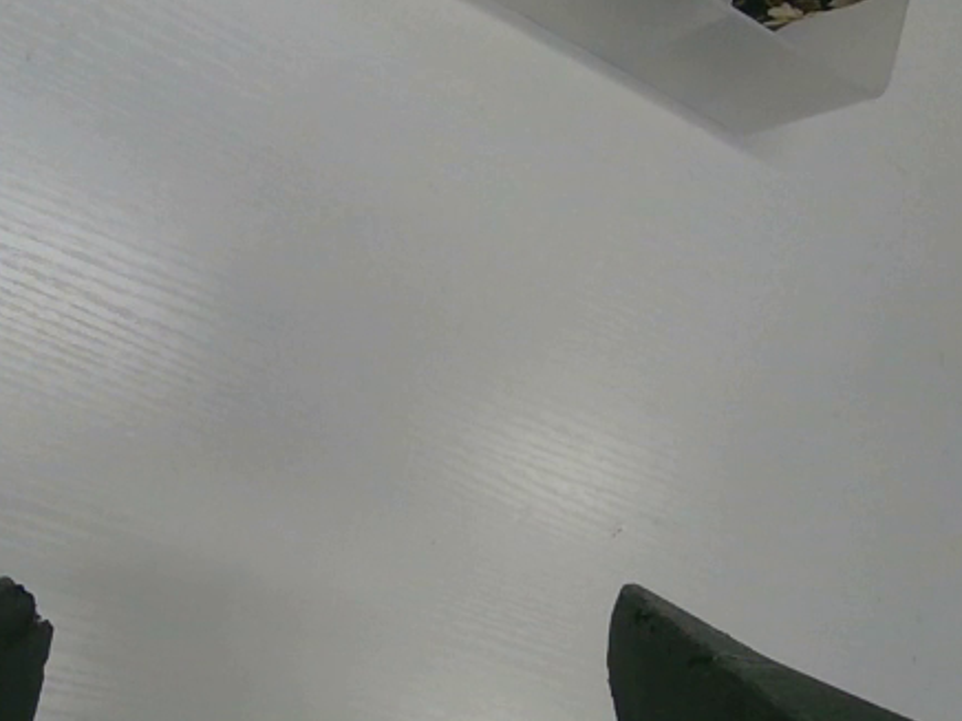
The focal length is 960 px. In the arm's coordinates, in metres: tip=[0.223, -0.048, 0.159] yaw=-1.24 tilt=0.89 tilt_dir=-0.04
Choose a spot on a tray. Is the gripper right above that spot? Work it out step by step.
Tray: pixel (707, 51)
Where the gripper would land: (138, 510)
Error right in the picture ≈ 0.182 m
Error up in the picture ≈ 0.149 m
Picture right, in the arm's axes = (cos(yaw), sin(yaw)) = (cos(-1.24), sin(-1.24)) = (0.325, -0.946)
Picture up, in the arm's axes = (-sin(yaw), cos(yaw)) = (0.946, 0.325)
Move = error right × picture right + error up × picture up = 0.182 × (0.325, -0.946) + 0.149 × (0.946, 0.325) = (0.200, -0.124) m
New position = tip + move = (0.223, -0.048) + (0.200, -0.124) = (0.423, -0.172) m
Length of the move = √(0.200² + (-0.124)²) = 0.235 m
Lined up (within 0.02 m)? 0.235 ≥ 0.02, so no
